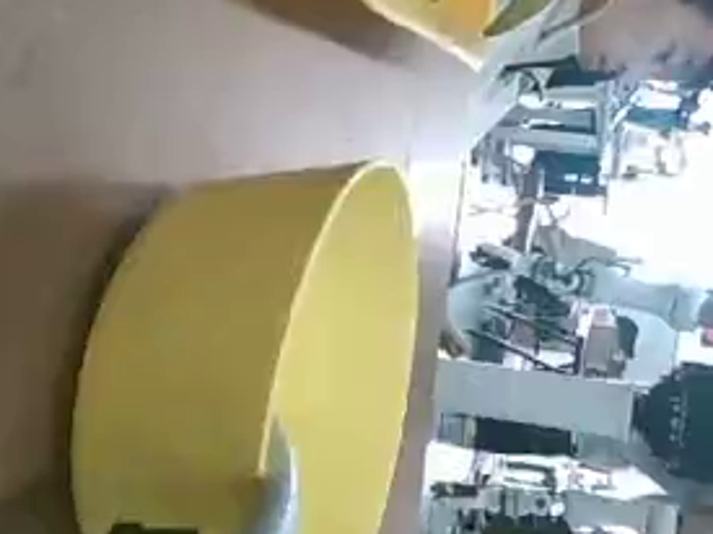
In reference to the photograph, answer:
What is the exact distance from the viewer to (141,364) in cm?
19.4

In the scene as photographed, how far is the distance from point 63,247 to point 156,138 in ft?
0.140

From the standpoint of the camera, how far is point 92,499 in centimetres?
20.0

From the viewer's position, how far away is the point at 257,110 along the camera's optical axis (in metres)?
0.283

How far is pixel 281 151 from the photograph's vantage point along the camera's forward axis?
30.6cm

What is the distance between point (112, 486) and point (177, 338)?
0.105 ft

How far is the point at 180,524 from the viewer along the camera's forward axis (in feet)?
0.622

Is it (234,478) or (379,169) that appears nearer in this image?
(234,478)

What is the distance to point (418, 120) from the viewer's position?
19.11 inches

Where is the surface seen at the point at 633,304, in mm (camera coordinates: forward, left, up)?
(2190, -614, -83)

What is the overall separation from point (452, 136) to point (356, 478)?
338 millimetres

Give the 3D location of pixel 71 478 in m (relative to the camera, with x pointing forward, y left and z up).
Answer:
(0.206, 0.057, -0.043)

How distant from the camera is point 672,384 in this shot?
207.3 centimetres

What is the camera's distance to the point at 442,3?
0.356 metres

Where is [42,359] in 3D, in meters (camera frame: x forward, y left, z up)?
(0.192, 0.059, -0.017)

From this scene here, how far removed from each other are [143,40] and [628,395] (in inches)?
81.92

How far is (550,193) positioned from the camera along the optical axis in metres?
5.382

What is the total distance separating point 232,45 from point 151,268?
0.268 feet

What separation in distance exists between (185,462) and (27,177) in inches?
2.31
